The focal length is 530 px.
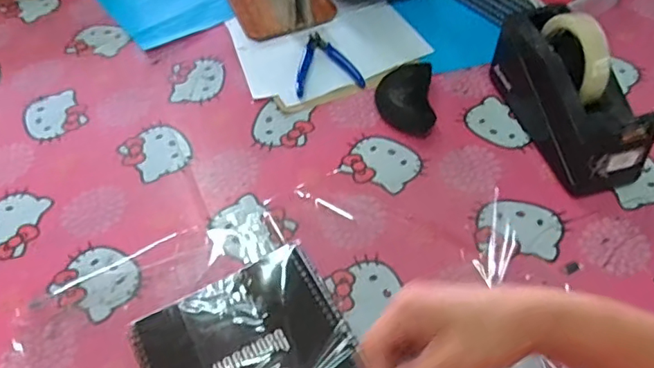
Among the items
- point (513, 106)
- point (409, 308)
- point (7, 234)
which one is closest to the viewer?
point (409, 308)

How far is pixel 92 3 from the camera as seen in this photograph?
79.1 cm

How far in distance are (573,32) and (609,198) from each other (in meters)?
0.175

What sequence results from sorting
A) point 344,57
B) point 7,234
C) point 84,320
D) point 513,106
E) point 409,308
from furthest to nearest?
point 344,57 > point 513,106 > point 7,234 > point 84,320 > point 409,308

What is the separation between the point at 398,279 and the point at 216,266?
0.586ft

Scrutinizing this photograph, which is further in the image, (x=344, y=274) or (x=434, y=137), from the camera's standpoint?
(x=434, y=137)

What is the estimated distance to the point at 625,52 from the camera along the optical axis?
69.6 cm

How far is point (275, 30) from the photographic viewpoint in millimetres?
728

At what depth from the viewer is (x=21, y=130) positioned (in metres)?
0.645

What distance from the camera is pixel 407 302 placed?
12.39 inches

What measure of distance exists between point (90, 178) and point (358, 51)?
37.1cm

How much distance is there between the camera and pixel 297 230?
55.1 centimetres

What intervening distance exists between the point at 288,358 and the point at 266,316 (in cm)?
4.0

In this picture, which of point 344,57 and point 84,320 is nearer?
point 84,320

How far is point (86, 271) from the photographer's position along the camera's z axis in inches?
20.75

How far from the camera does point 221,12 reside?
2.536 feet

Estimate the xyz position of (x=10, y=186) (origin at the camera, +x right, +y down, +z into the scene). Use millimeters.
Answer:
(-358, 3, 595)

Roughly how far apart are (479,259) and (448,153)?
13.7 cm

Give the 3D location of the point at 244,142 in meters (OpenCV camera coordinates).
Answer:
(-0.097, -0.049, 0.625)

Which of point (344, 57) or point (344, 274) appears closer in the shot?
point (344, 274)

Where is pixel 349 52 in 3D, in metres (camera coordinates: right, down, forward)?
(0.029, -0.175, 0.710)

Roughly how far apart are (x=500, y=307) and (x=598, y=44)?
35.0 cm

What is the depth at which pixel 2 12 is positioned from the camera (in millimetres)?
799
